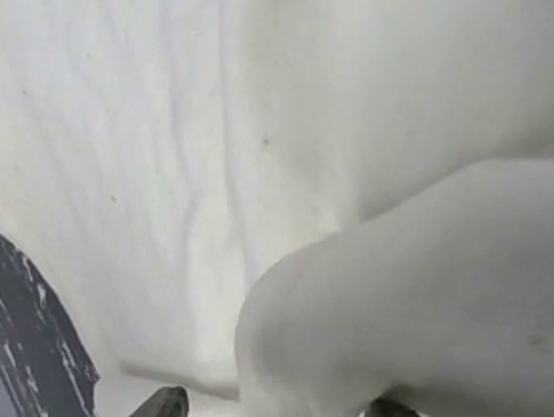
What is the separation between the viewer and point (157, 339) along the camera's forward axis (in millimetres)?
307

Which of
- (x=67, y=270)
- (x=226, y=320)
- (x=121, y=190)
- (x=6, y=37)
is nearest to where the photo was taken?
(x=226, y=320)

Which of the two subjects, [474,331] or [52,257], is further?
[52,257]

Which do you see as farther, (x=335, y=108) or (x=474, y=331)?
(x=335, y=108)

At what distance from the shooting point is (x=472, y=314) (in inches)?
5.18

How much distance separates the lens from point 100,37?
270mm

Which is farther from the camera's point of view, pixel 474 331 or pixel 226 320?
pixel 226 320

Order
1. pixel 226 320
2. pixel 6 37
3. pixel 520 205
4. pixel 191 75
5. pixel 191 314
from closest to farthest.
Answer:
pixel 520 205 < pixel 191 75 < pixel 226 320 < pixel 191 314 < pixel 6 37

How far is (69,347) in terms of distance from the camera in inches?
16.85

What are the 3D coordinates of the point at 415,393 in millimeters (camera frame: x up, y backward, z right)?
(-36, -142, 27)

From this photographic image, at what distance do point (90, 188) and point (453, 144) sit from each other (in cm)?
19.9

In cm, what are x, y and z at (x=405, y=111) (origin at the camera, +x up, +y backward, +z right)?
(2.0, -16.2, 2.7)

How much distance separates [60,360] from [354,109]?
33.8 centimetres

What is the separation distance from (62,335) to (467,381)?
342 mm

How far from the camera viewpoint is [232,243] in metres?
0.234

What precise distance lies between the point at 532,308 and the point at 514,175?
0.023 m

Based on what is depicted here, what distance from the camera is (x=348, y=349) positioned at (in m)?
0.150

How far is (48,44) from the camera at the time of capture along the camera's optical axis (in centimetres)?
30.5

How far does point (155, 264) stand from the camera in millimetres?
286

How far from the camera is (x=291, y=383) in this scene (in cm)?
16.5

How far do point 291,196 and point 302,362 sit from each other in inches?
2.04

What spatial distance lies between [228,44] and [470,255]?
9.1 centimetres

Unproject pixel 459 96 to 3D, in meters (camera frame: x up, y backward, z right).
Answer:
(0.021, -0.149, 0.035)
